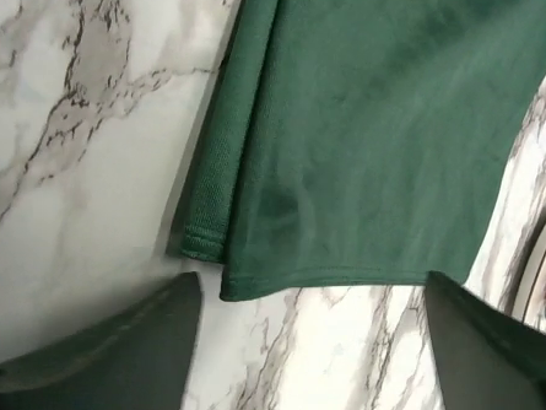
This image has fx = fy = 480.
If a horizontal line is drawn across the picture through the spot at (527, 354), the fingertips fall above it.
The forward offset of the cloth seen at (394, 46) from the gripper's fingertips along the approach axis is 10.2 cm.
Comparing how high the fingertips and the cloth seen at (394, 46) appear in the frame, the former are lower.
